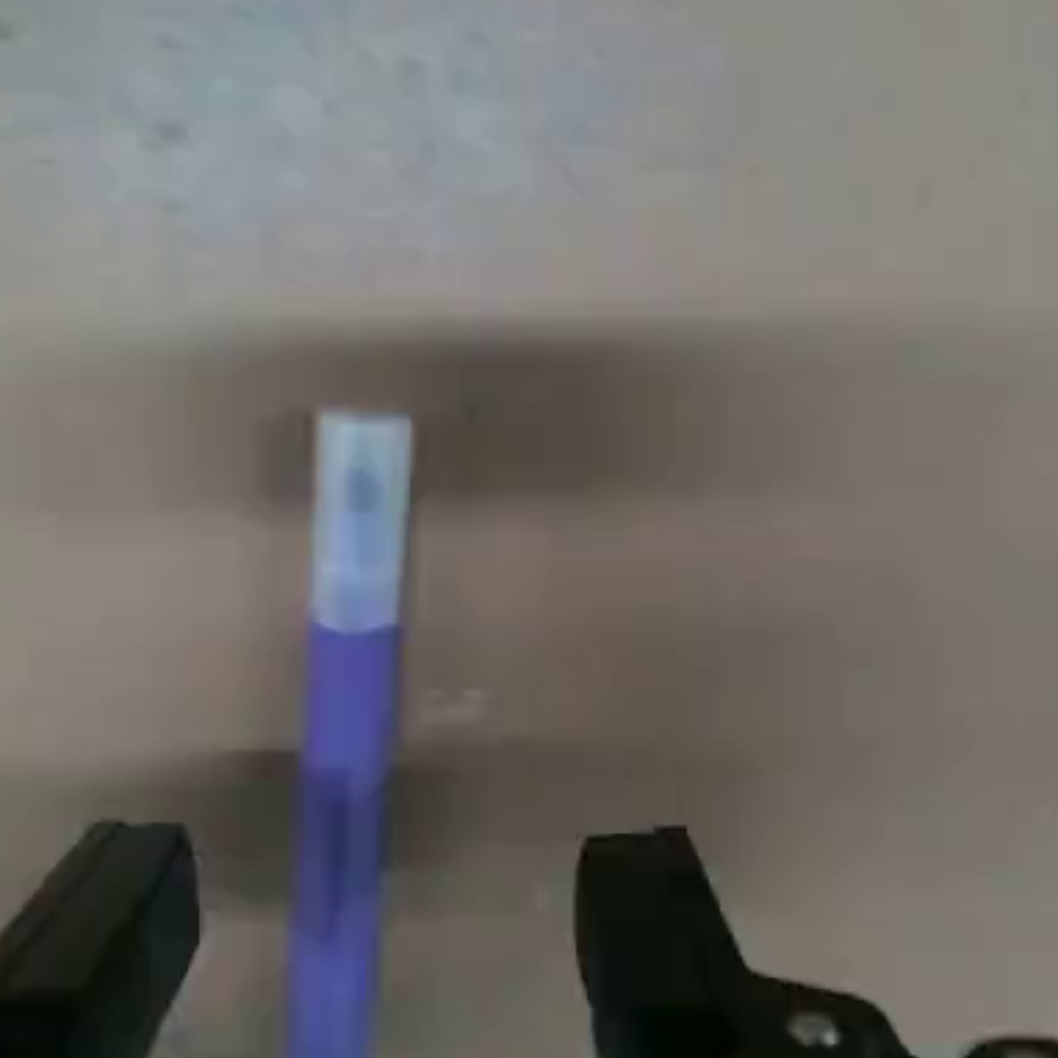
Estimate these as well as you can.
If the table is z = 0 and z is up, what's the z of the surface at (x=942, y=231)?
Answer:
0.0 cm
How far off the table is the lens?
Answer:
18.2 cm
